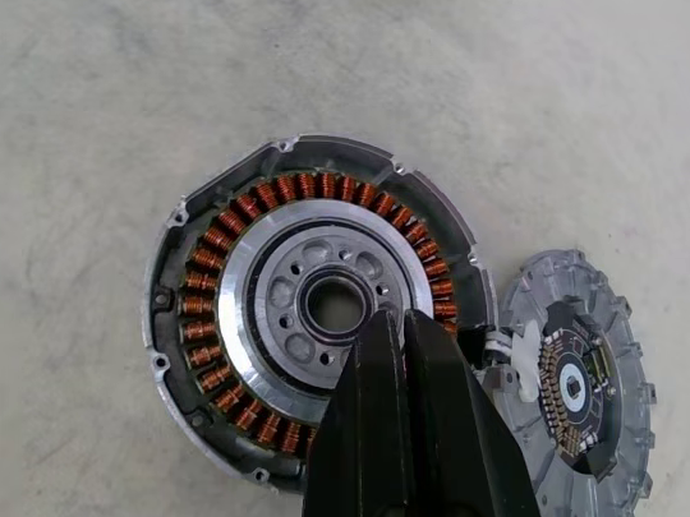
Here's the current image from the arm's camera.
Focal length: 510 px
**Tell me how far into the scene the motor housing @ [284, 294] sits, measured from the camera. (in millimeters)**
Depth: 115 mm.

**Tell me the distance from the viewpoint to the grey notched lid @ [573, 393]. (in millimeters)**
Roughly 162 mm.

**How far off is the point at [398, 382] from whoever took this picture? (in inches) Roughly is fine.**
Somewhere near 3 in.

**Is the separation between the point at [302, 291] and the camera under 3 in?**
no

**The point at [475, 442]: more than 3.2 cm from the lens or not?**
yes

